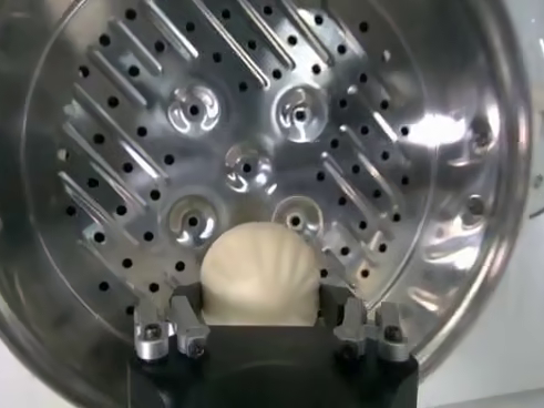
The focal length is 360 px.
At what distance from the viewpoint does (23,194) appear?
19.9 cm

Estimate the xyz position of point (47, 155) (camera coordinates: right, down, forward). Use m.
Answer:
(-0.136, -0.029, 0.208)

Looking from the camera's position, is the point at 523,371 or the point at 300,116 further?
the point at 523,371

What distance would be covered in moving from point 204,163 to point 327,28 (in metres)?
0.123

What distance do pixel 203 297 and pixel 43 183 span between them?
118mm

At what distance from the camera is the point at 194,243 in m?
0.244

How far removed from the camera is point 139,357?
0.447 ft

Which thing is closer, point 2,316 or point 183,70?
point 2,316

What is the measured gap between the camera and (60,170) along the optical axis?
0.214m

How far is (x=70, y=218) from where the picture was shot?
0.218m

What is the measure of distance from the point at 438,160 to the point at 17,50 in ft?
0.891

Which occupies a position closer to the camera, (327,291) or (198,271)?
(327,291)

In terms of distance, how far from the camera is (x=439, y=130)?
0.264 metres

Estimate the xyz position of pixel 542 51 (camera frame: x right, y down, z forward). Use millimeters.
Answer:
(321, -182, 458)

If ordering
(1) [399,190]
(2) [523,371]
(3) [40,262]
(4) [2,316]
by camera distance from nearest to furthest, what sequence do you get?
(4) [2,316]
(3) [40,262]
(1) [399,190]
(2) [523,371]

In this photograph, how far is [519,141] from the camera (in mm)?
209

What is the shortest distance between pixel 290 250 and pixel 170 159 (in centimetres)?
9.8

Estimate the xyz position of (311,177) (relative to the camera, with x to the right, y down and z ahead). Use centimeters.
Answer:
(2.7, -1.8, 25.7)

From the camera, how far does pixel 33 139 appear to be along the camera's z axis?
0.202m

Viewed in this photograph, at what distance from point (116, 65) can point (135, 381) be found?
0.179m

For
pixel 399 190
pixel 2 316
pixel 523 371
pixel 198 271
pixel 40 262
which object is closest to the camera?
pixel 2 316

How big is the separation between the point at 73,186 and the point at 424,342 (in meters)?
0.228

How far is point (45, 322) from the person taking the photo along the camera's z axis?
17.5cm
